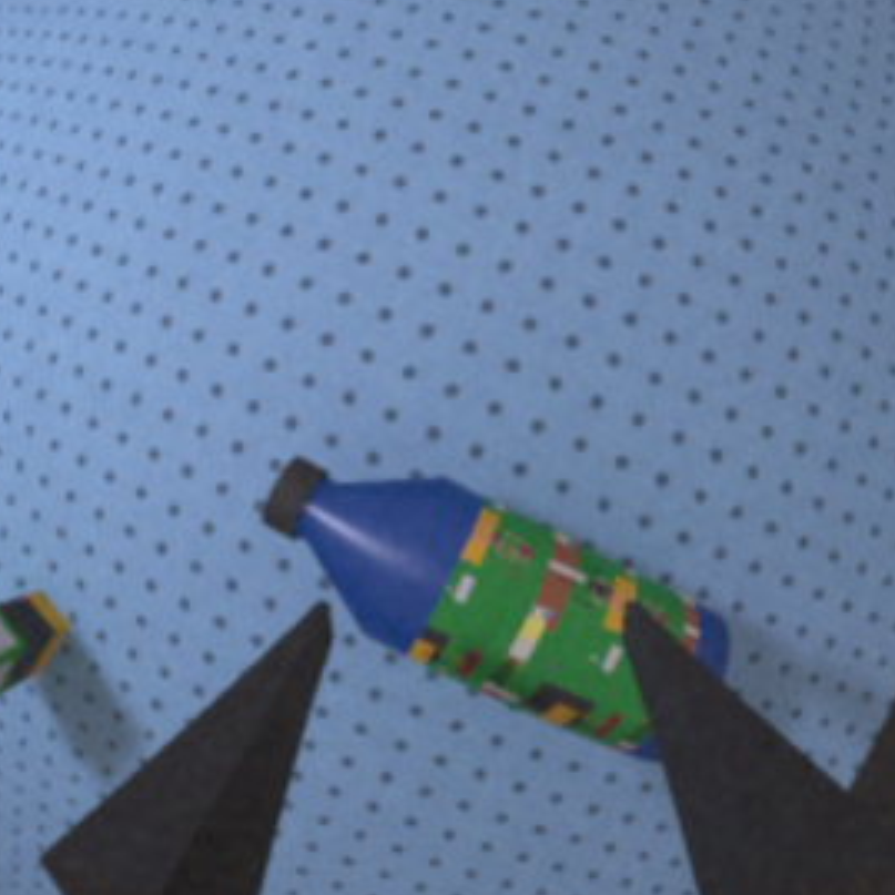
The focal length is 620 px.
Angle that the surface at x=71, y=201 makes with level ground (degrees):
0 degrees
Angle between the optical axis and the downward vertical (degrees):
3 degrees
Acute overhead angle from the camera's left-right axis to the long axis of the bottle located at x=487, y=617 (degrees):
27 degrees
